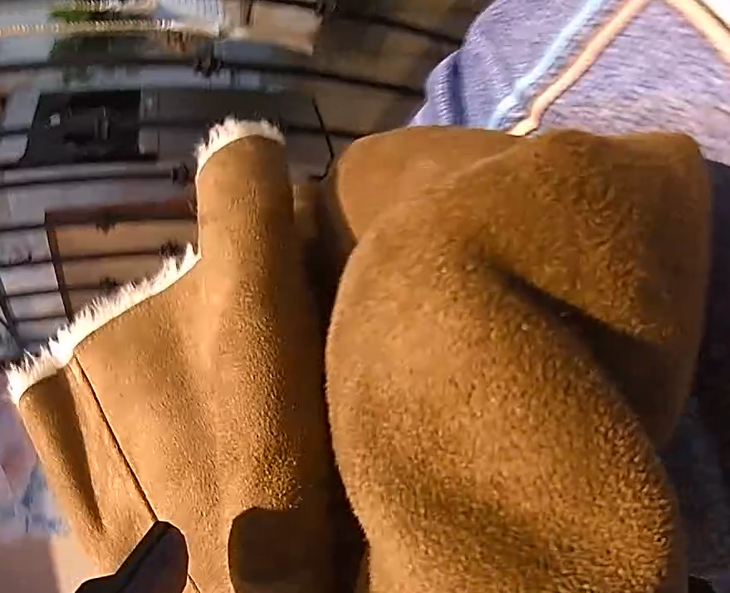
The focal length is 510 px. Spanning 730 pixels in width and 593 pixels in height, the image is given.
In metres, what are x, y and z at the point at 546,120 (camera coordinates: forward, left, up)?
(0.146, -0.055, 0.057)

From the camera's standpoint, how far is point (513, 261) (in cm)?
7.9

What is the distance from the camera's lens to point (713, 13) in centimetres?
8.5

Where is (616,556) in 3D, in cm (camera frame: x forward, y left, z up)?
(5.9, -3.6, -3.6)

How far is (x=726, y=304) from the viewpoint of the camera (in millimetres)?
97

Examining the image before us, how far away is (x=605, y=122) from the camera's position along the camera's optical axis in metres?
0.125

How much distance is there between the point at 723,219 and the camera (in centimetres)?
9.7

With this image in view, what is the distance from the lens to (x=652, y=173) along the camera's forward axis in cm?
8.1

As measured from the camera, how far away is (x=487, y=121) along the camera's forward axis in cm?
17.4

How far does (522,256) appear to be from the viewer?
0.079 m

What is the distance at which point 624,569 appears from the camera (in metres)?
0.057
